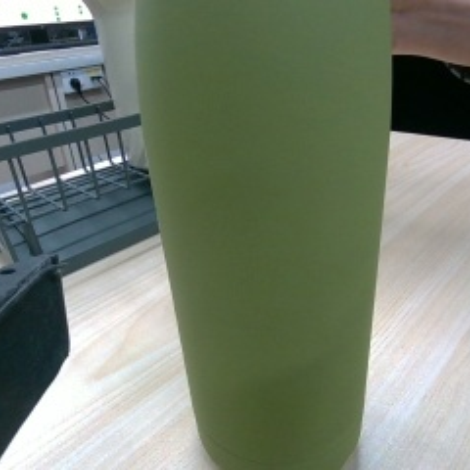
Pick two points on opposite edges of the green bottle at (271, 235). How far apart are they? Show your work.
Physical span: about 6.0 cm
Endpoints: (161, 235), (378, 235)
Span in the image = 378 - 161 = 217 px
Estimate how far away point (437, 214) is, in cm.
36.2
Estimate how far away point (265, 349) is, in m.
0.120
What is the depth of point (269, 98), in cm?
8.9
